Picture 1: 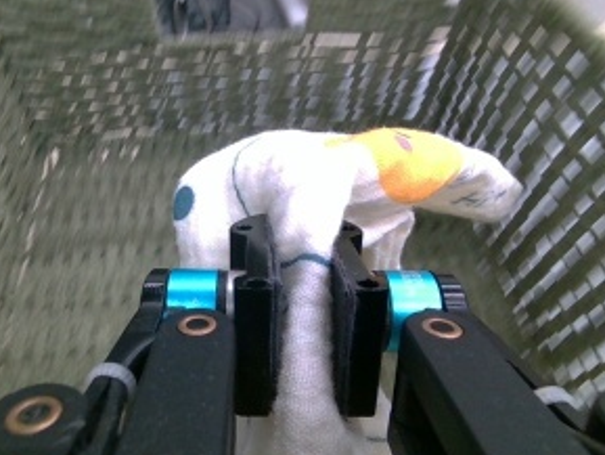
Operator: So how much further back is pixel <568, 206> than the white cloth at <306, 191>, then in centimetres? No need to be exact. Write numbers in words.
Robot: Ten centimetres.
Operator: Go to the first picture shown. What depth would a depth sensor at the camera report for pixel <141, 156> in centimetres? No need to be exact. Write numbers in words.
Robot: Twenty-eight centimetres.
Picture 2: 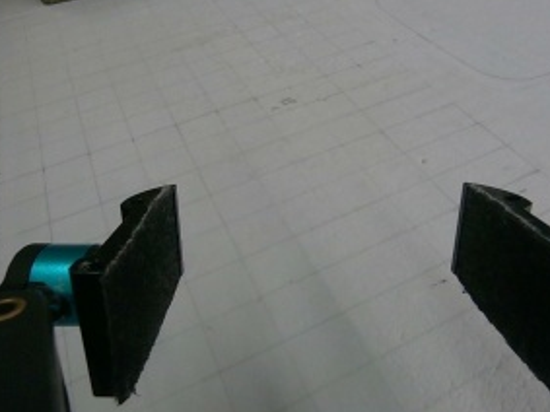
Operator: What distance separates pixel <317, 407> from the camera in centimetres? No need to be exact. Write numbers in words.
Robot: Fourteen centimetres.
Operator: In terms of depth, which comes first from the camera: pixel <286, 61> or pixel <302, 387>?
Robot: Pixel <302, 387>.
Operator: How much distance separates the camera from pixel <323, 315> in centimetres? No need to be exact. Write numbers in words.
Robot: Sixteen centimetres.
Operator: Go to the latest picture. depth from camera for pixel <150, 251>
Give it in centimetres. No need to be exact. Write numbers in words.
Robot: Nine centimetres.
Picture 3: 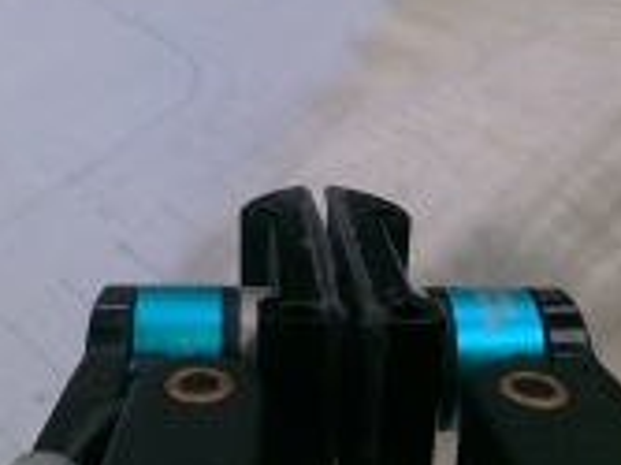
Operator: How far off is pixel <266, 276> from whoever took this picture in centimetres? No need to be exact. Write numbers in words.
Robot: Eleven centimetres.
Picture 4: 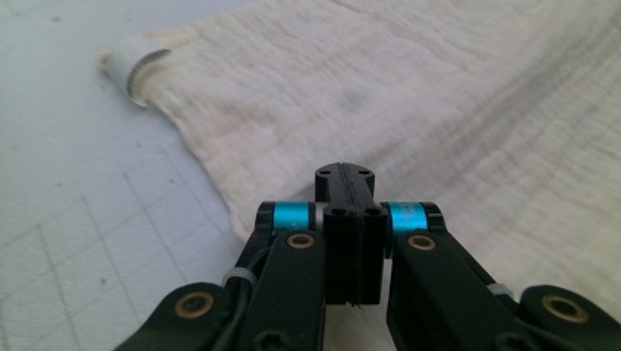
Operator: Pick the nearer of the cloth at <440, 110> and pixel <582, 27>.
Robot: The cloth at <440, 110>.
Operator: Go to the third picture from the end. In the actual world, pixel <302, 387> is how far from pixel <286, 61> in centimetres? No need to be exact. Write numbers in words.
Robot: Twenty centimetres.
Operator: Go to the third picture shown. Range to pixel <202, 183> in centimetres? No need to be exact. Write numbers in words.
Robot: Twenty-five centimetres.
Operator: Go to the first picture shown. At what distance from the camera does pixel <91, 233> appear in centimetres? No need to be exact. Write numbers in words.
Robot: Twenty-four centimetres.
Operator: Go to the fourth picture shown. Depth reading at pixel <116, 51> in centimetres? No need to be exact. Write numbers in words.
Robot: Nineteen centimetres.
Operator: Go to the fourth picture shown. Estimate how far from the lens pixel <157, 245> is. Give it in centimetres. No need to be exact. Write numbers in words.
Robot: Thirteen centimetres.
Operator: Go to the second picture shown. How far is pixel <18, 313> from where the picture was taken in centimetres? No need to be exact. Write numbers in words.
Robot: Six centimetres.
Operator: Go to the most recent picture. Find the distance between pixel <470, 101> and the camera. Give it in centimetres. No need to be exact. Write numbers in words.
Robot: Sixteen centimetres.
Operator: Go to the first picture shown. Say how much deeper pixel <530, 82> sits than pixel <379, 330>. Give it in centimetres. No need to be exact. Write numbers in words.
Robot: Fourteen centimetres.
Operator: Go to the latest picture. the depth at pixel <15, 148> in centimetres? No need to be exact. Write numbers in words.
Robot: Sixteen centimetres.
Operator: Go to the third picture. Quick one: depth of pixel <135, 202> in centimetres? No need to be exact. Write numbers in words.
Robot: Twenty-four centimetres.
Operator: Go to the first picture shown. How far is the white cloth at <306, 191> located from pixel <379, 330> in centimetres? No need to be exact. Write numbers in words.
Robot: Four centimetres.
